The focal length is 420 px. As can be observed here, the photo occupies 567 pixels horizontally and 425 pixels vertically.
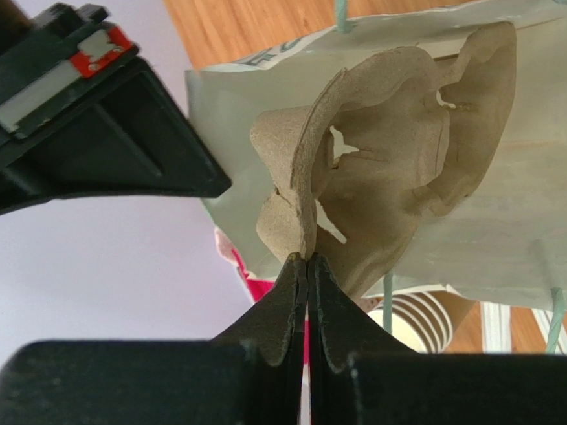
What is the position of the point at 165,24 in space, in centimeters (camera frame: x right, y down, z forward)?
(-23.1, -36.9, 83.7)

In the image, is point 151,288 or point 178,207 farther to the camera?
point 178,207

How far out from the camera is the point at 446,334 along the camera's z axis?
0.456 m

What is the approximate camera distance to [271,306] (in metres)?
0.095

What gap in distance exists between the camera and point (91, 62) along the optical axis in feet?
0.466

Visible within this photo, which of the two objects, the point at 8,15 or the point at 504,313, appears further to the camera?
the point at 504,313

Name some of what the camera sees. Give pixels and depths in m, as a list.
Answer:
- pulp cup carrier (386, 168): 0.174 m

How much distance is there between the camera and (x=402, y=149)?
171 millimetres

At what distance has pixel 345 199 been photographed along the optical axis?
17.6cm

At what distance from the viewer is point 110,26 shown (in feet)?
0.463

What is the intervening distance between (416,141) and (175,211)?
0.660 metres

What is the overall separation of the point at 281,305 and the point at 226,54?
724 mm

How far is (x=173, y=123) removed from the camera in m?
0.186

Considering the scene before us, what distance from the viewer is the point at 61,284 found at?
0.668 m

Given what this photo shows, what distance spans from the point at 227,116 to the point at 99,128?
0.189 ft

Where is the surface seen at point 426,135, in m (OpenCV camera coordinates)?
(0.059, -0.032, 0.170)

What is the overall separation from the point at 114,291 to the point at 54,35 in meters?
0.634

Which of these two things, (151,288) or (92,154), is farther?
(151,288)
